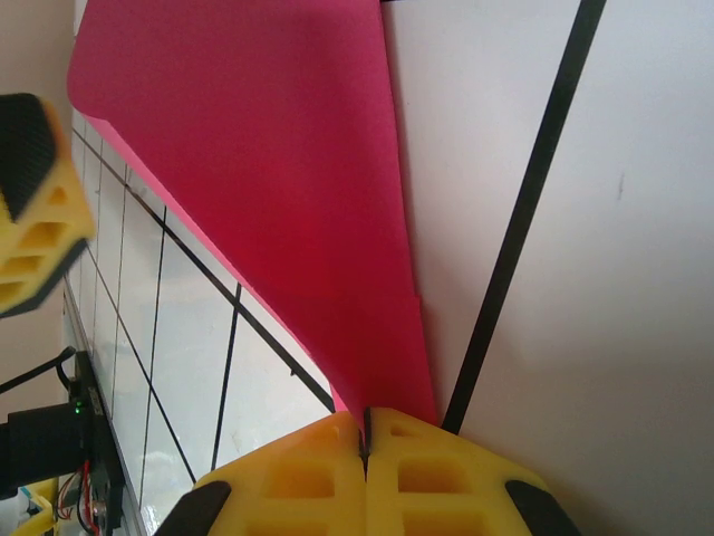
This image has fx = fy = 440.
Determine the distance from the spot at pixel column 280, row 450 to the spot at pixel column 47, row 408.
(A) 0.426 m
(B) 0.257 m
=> A
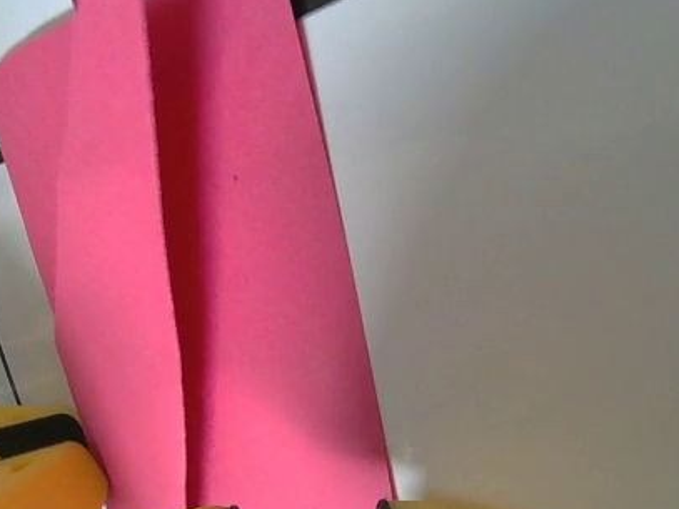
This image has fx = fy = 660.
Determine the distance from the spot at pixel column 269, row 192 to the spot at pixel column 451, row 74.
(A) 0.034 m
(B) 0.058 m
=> A
